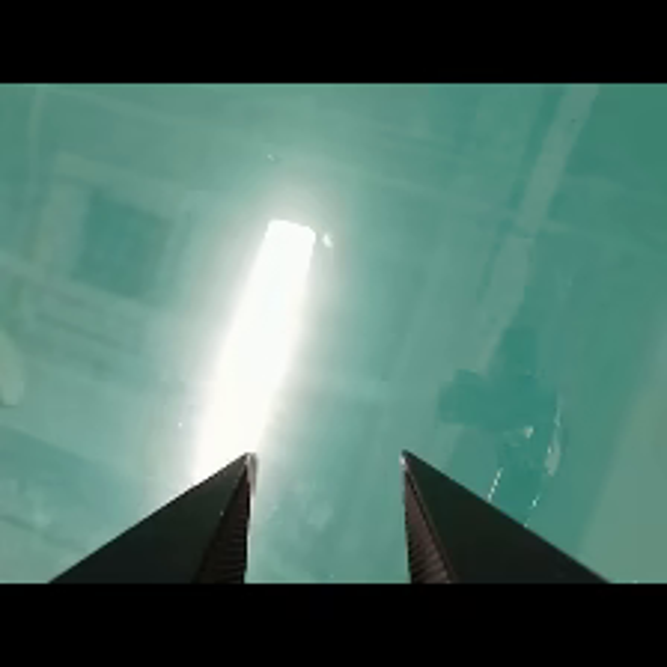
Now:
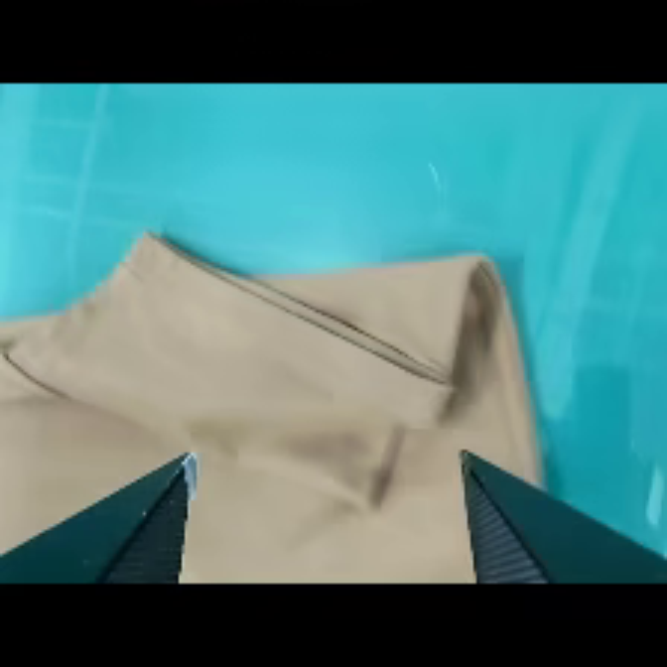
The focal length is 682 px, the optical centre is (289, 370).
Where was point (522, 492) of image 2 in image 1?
on the gripper
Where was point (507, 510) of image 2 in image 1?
on the gripper
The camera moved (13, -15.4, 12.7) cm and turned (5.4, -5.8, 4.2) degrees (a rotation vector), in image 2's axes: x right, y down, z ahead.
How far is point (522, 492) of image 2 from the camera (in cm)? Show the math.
Same point in image 1: it moves with the camera, so can't triangulate
Estimated depth ≈ 13.7 cm
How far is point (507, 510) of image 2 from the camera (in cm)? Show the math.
Same point in image 1: it moves with the camera, so can't triangulate
Estimated depth ≈ 13.2 cm
